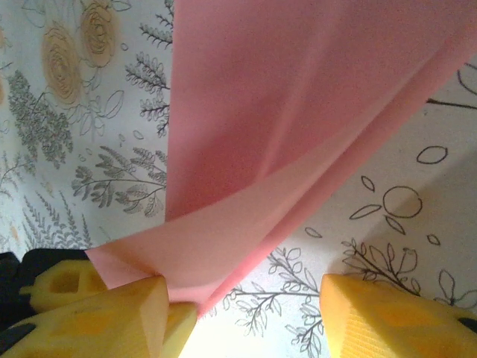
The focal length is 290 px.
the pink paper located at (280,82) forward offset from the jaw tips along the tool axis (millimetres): 19
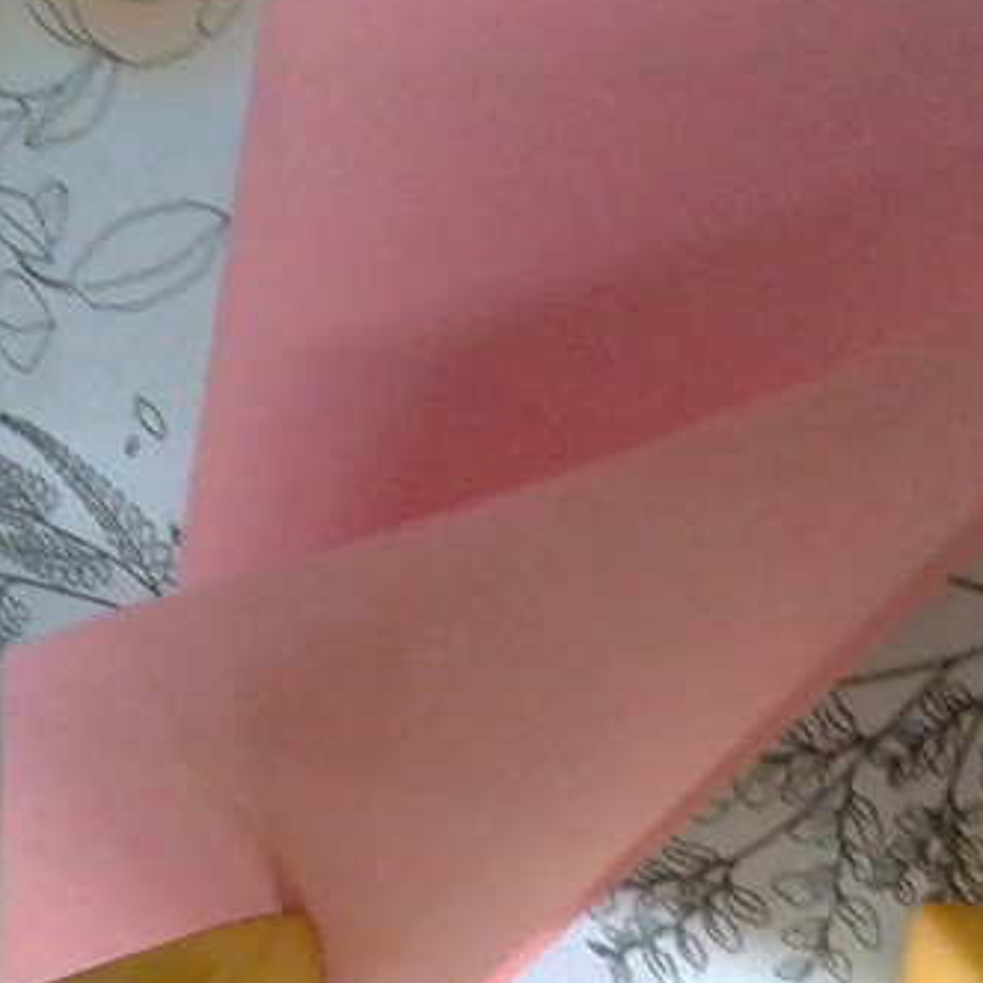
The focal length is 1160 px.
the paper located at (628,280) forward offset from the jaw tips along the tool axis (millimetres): 20
